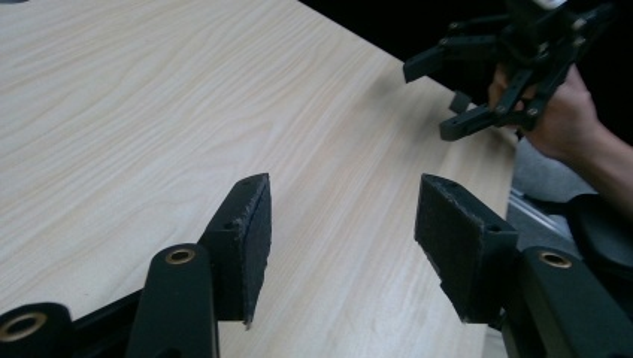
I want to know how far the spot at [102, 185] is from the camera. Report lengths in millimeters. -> 224 millimeters or so.
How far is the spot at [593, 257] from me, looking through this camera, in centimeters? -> The depth is 32.4 centimeters.
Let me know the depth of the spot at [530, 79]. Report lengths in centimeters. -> The depth is 26.8 centimeters.
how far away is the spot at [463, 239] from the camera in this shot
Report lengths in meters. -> Estimated at 0.077 meters.
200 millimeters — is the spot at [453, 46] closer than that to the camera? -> no
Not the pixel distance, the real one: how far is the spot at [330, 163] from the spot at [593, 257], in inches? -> Looks like 11.2 inches.
